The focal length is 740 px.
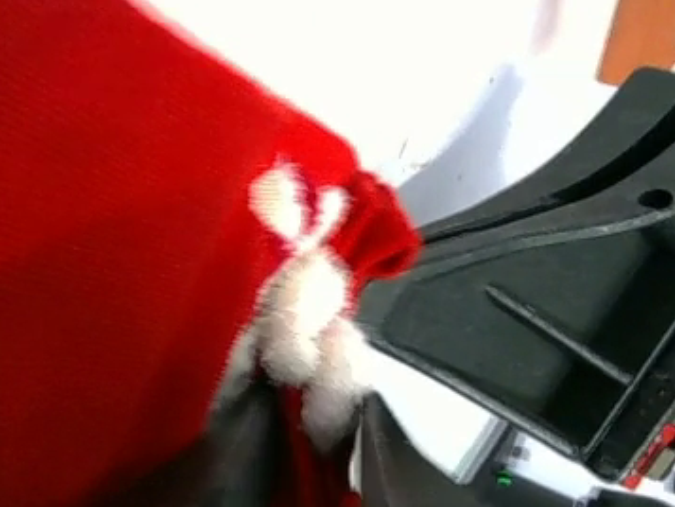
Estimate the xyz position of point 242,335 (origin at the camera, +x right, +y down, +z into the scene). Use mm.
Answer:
(-16, 14, 126)

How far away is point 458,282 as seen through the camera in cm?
16.3

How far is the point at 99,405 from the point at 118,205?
0.092 ft

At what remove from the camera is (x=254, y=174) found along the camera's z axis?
11.5cm

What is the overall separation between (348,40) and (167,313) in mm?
72

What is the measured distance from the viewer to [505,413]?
0.585 ft

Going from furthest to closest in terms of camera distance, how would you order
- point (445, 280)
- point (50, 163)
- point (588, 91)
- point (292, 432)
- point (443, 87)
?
point (588, 91), point (443, 87), point (445, 280), point (292, 432), point (50, 163)

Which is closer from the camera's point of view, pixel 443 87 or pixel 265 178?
pixel 265 178

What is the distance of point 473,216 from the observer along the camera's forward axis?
176mm

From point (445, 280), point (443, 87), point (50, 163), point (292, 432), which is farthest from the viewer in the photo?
point (443, 87)

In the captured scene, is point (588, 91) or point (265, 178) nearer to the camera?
point (265, 178)

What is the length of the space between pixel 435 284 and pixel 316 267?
38 millimetres

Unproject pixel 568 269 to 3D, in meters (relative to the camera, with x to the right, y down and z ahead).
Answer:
(0.055, 0.004, 0.175)

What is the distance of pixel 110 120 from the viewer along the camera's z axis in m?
0.090

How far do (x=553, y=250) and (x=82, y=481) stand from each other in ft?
0.377

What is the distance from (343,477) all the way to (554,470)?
38.2 centimetres

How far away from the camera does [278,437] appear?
0.137m

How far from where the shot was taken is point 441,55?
195mm

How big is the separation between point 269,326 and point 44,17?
6.6 centimetres

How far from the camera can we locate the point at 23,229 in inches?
3.28

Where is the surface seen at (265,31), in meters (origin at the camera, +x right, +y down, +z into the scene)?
(-0.012, -0.036, 0.124)

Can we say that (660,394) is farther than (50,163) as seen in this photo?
Yes

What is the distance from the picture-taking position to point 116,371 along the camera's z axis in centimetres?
10.1
